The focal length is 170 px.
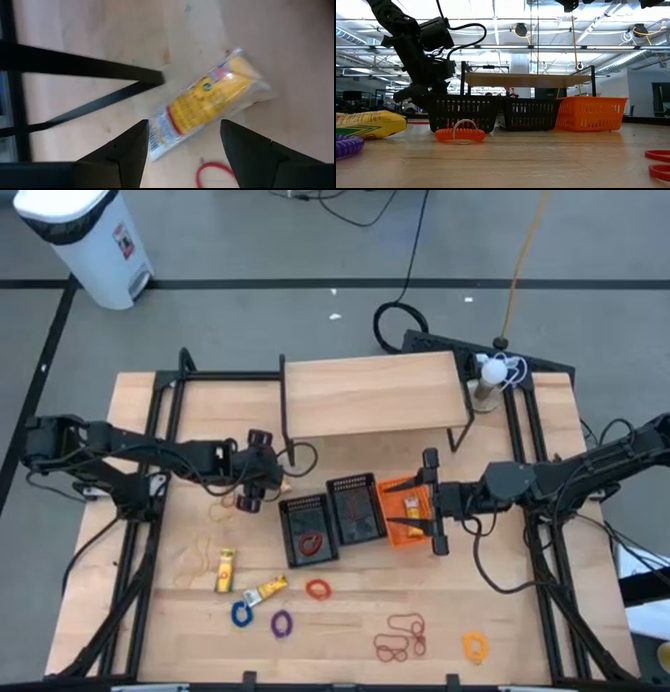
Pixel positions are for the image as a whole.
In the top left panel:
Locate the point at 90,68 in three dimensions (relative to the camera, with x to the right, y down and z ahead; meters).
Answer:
(-0.042, -0.015, 0.091)

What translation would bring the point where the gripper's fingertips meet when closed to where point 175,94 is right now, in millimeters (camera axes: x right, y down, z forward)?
(-4, -20, 32)

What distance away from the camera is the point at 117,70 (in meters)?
0.106

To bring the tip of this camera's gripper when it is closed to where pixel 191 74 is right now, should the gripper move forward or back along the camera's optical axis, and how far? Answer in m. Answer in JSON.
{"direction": "forward", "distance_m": 0.026}

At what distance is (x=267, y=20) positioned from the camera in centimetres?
11.0

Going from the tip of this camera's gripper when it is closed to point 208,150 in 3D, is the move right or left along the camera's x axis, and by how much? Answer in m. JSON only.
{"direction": "right", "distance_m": 0.021}

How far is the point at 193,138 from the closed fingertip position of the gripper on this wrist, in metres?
0.031

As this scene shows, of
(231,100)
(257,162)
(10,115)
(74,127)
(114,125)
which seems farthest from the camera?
(10,115)

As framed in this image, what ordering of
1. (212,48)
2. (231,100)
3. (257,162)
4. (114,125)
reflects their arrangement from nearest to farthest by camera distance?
(257,162), (231,100), (212,48), (114,125)

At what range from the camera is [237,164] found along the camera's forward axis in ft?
0.279

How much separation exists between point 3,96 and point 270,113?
1.154 feet

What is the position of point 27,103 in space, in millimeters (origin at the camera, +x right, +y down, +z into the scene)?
(-215, 12, 256)

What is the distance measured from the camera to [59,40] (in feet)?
0.706

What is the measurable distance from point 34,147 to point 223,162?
27.1cm

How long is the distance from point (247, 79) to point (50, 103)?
0.245m

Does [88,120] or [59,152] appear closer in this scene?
[88,120]

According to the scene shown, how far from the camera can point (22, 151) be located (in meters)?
0.246

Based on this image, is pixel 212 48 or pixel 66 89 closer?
pixel 212 48

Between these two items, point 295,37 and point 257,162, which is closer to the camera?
point 257,162

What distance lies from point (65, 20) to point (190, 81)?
18.4 cm

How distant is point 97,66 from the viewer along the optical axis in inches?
3.71

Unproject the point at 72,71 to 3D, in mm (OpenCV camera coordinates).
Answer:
(-47, -12, 83)

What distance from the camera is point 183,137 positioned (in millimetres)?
118

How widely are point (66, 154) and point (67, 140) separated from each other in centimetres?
1.9

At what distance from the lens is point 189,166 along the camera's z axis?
137 mm

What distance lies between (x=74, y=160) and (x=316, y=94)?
0.800 ft

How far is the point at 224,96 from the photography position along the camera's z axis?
10.2cm
